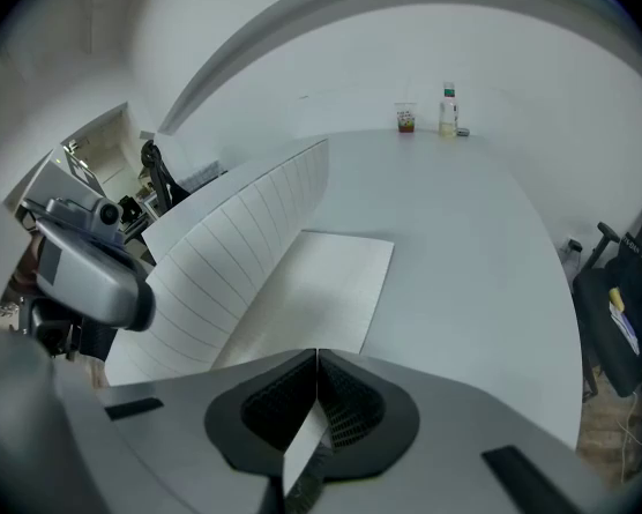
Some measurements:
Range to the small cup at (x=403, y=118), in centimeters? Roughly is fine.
Around 57 cm

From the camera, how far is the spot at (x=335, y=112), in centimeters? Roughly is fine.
Around 77 cm

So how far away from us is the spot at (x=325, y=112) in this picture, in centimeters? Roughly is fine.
Around 80 cm

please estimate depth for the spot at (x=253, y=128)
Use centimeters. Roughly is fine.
Around 108 cm

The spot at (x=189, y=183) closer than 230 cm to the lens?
Yes

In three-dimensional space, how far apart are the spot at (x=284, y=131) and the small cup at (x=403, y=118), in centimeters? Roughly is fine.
Around 75 cm

